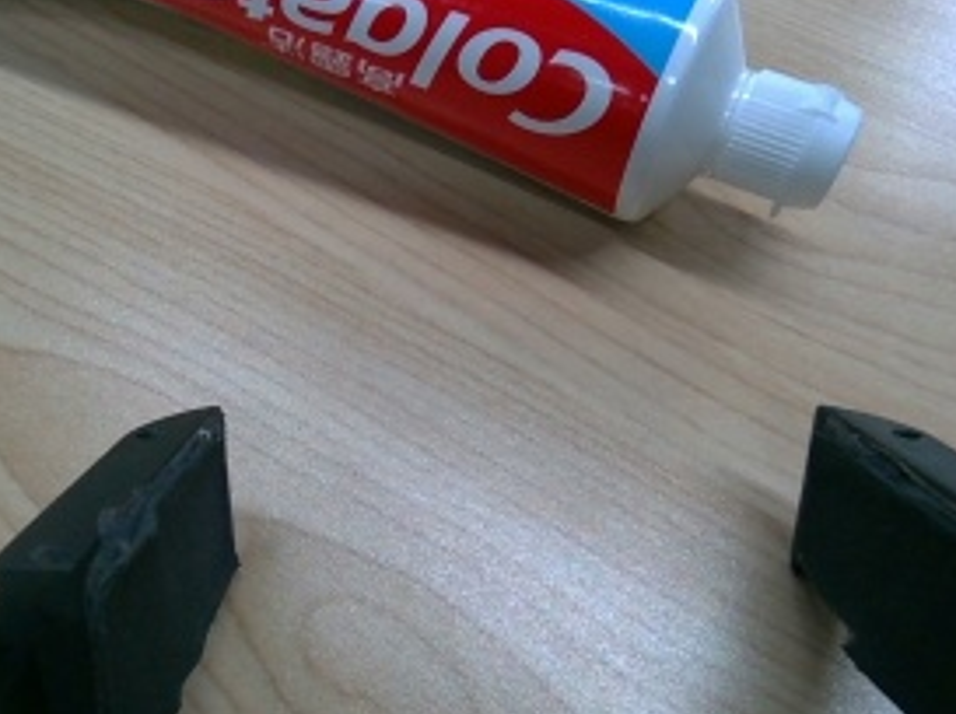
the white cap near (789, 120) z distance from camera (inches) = 4.3
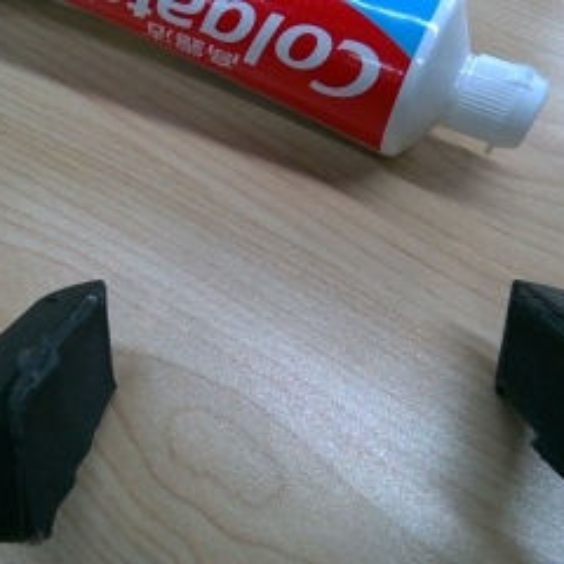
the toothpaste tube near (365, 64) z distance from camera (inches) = 4.2
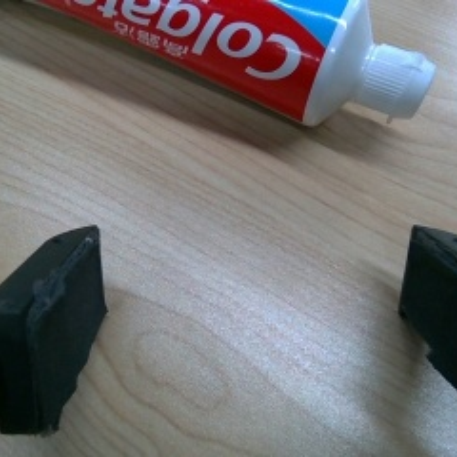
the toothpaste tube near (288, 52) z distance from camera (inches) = 4.2
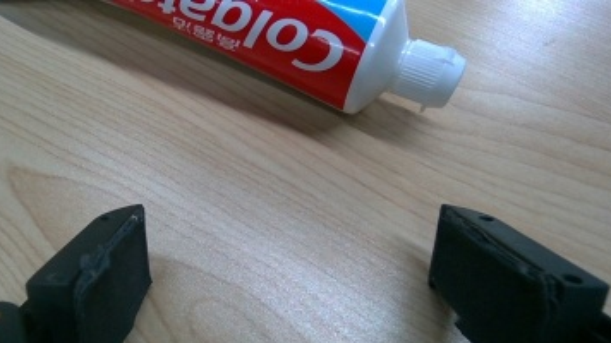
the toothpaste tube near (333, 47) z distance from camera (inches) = 4.2
